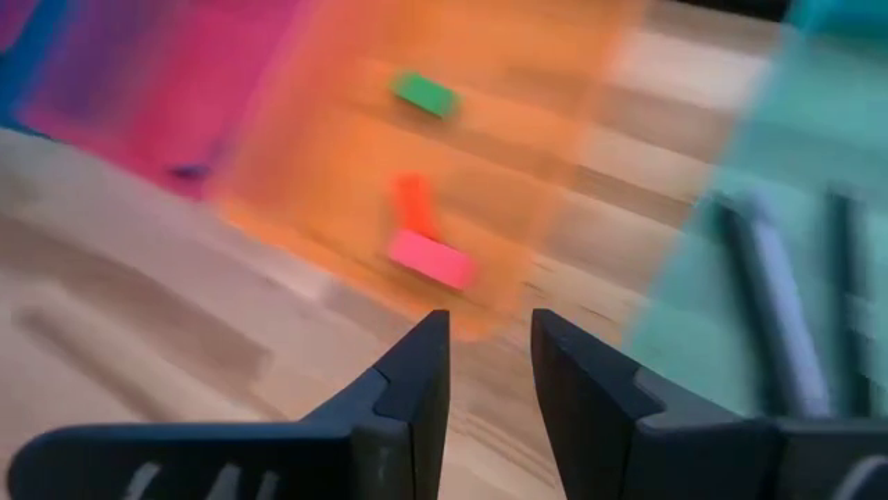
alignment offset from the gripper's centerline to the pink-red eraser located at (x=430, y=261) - 2.4 centimetres left and 4.9 centimetres down
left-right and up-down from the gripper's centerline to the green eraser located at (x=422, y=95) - 3.2 centimetres left and 4.7 centimetres up
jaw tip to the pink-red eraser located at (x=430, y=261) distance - 17.4 centimetres
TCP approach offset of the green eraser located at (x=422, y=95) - 23.4 centimetres
